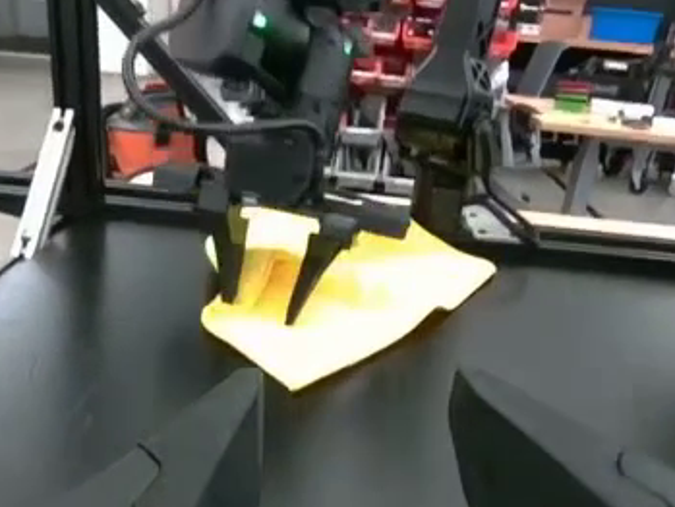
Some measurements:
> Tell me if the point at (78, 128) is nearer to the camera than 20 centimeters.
No.
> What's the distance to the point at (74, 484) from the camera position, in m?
0.28 meters.
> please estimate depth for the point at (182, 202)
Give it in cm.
66 centimeters.
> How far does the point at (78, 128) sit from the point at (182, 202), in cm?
13 centimeters.
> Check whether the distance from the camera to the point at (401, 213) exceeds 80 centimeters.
No.
